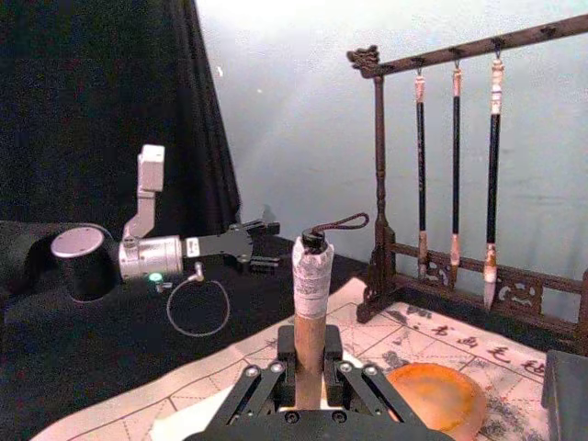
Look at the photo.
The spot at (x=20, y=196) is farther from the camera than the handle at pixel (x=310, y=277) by 28.1 in.
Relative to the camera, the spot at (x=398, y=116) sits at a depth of 23.5 in.
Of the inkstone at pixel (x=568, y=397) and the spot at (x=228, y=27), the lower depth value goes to the inkstone at pixel (x=568, y=397).
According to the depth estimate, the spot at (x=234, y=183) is 43.2 in from the camera.
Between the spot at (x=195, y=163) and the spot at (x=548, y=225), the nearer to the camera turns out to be the spot at (x=548, y=225).
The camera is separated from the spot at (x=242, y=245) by 19.8 in.
